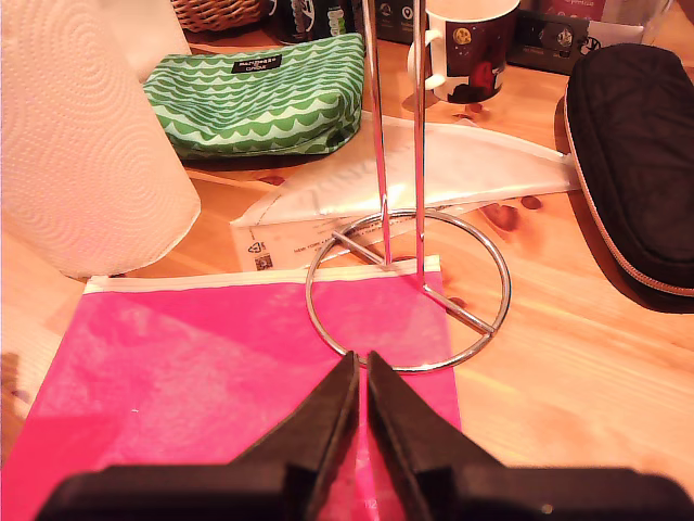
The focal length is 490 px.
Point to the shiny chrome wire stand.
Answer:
(409,291)

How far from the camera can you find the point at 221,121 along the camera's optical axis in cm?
43.7

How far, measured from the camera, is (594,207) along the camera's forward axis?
32.4cm

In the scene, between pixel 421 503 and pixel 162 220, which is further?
pixel 162 220

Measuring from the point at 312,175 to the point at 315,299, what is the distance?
0.414ft

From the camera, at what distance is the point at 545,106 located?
436 mm

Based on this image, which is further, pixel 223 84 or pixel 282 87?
pixel 223 84

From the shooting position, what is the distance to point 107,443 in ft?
0.927

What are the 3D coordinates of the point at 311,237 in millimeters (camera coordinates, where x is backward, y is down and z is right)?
(-371, -20, -32)

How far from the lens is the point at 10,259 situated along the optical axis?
0.395 metres

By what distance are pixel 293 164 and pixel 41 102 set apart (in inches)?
7.81

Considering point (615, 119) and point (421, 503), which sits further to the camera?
point (615, 119)

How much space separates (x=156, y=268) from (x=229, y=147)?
0.116 meters

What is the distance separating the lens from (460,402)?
0.904 ft

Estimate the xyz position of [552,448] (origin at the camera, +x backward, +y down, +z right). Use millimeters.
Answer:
(-254, 95, 102)

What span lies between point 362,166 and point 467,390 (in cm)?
20.9

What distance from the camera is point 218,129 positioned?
0.420m

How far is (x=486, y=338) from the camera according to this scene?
29.5 cm
